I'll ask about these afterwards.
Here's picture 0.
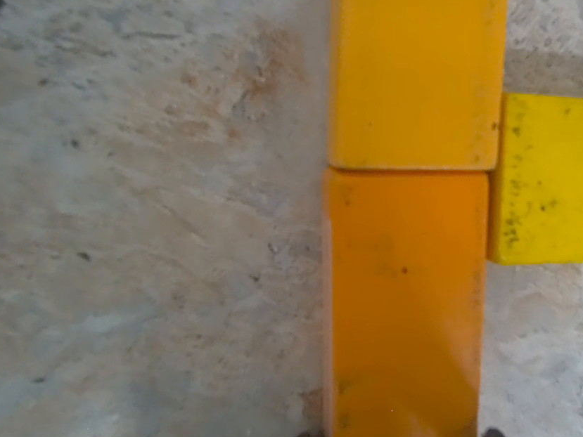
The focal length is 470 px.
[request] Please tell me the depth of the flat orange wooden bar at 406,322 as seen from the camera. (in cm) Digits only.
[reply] 7.8
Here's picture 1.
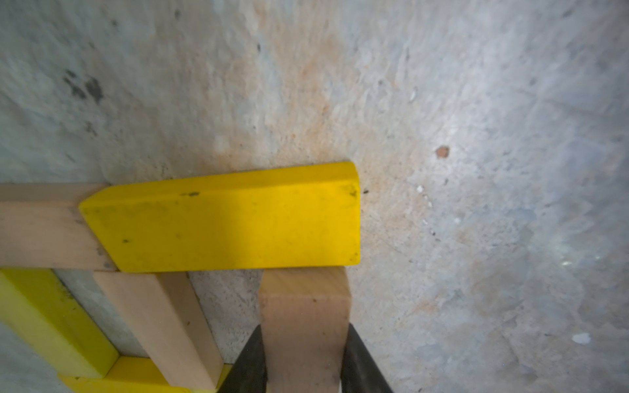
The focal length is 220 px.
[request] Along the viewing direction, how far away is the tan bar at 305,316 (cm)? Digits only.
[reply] 7.3
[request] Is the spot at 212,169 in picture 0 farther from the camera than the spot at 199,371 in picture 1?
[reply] no
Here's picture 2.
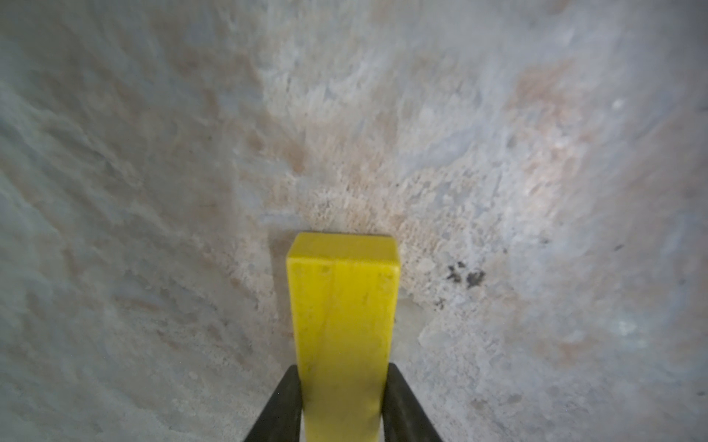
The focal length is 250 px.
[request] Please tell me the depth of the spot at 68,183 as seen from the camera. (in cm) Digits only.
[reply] 7.3
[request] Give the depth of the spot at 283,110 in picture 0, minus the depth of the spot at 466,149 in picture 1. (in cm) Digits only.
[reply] 2.1
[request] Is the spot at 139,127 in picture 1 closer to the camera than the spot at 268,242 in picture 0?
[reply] yes
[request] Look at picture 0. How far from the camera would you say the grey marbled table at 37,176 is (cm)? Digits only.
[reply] 8.6
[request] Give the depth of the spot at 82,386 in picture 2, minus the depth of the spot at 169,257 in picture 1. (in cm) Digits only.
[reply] 4.4
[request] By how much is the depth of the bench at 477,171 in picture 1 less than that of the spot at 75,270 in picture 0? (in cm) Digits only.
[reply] 2.3
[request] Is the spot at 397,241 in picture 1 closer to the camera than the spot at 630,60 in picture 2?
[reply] no
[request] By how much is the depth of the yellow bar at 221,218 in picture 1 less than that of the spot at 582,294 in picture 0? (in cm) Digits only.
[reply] 2.9
